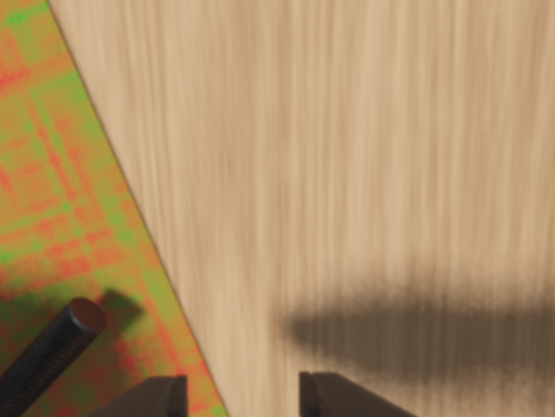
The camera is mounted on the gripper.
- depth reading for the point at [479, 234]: 148 millimetres
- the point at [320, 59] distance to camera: 134 millimetres
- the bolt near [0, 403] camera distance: 145 millimetres
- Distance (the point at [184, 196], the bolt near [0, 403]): 73 millimetres
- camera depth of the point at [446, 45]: 133 millimetres
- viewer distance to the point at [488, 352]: 159 millimetres
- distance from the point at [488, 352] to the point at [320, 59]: 94 millimetres
